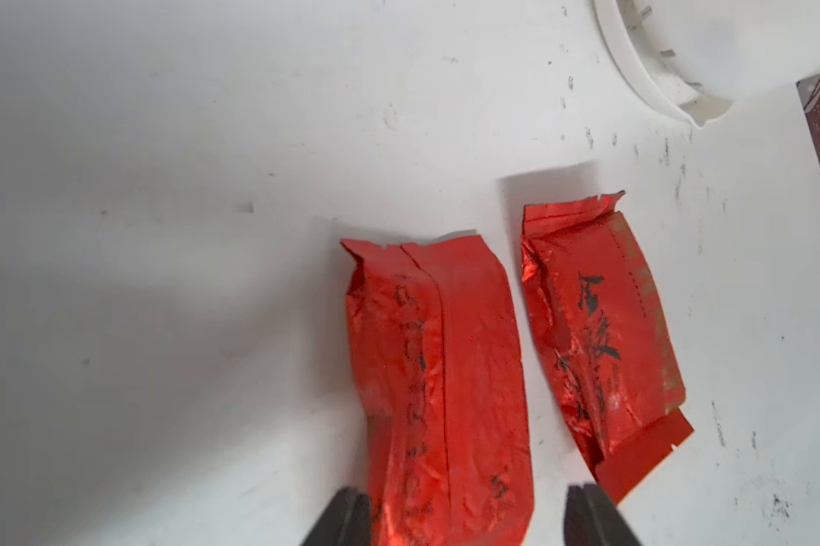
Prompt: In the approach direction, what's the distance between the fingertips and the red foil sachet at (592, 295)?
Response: 8.7cm

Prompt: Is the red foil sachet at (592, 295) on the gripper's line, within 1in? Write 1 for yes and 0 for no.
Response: 0

